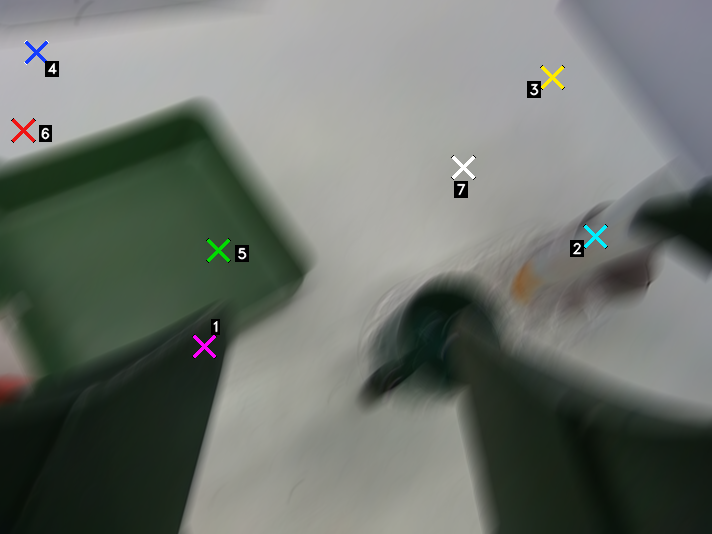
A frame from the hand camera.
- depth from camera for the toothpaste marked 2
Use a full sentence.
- From the viewpoint of this photo, the toothpaste marked 2 is 33.0cm away.
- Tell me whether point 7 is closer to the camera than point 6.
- no
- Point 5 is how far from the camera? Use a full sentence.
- Looking through the camera, point 5 is about 39.4cm away.
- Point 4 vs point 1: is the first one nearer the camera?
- no
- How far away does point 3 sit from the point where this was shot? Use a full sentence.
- In this image, the depth of point 3 is roughly 62.2cm.
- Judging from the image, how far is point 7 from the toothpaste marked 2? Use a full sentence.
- As the crow flies, point 7 to the toothpaste marked 2 is 21.4cm.
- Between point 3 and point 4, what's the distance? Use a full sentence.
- A straight line from point 3 to point 4 would be 62.8cm long.
